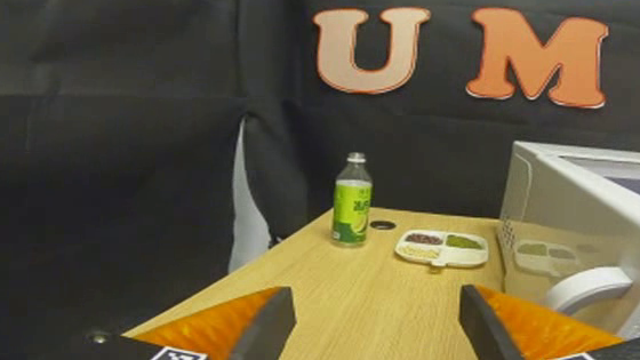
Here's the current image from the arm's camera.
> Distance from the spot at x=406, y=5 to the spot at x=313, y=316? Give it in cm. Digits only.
88.0
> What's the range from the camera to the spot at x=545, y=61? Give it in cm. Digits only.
74.7
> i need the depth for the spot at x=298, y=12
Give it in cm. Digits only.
100.9
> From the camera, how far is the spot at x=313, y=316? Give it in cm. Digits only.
41.0
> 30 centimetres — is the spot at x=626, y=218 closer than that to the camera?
Yes.
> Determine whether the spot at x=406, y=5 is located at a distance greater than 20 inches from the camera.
Yes.
